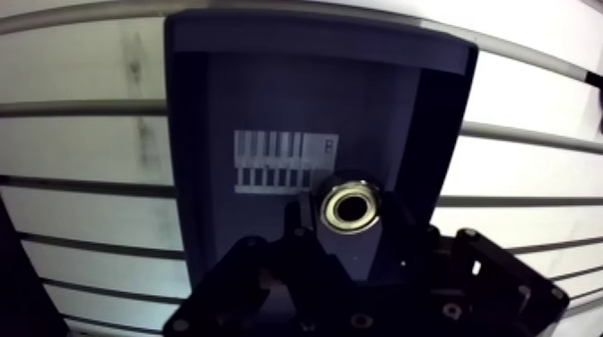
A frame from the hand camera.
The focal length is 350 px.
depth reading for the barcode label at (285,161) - 172 mm
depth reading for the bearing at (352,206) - 180 mm
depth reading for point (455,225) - 212 mm
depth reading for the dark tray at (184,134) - 139 mm
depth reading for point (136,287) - 227 mm
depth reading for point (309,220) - 148 mm
